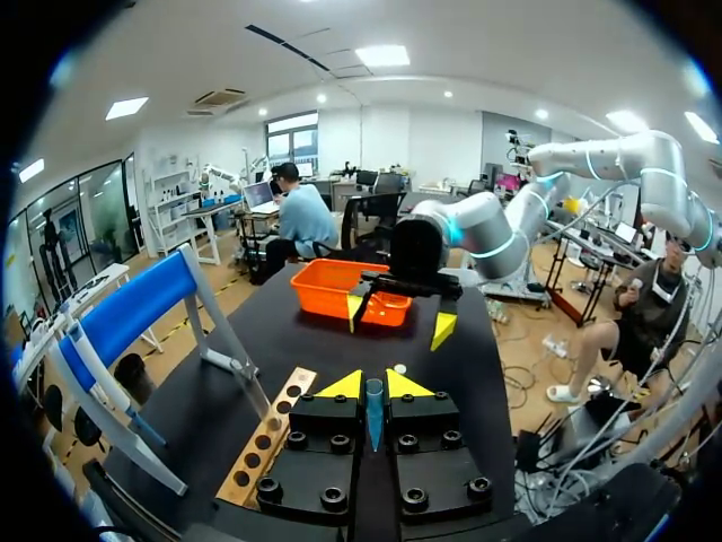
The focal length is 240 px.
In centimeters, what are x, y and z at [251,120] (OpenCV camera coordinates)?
(-288.6, -384.3, 415.2)

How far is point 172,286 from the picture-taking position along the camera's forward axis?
0.264m

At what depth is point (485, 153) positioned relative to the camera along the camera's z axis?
160.51 inches

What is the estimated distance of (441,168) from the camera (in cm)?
443.4

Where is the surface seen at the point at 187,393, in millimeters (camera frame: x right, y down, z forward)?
(-374, 223, 336)

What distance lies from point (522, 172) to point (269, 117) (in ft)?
18.068

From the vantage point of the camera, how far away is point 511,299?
2.041 meters

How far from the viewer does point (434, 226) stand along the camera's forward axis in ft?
0.934

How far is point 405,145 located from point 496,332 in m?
4.223

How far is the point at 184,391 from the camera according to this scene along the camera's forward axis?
1.111ft

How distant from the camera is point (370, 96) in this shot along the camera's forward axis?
11.735ft

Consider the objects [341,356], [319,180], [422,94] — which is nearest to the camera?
[341,356]

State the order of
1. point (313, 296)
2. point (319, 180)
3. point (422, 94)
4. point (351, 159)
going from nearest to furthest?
point (313, 296)
point (422, 94)
point (319, 180)
point (351, 159)

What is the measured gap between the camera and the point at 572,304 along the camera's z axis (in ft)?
6.342

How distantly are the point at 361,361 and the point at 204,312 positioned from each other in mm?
2032

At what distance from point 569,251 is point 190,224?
6247mm

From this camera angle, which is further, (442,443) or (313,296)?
(313,296)

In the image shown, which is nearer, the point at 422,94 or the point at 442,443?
the point at 442,443

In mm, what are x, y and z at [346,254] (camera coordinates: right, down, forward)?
(-145, -156, 1325)

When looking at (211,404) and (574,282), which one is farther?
(574,282)

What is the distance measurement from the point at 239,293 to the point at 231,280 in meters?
0.353

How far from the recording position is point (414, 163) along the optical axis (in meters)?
4.502

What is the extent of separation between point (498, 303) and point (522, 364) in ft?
2.200
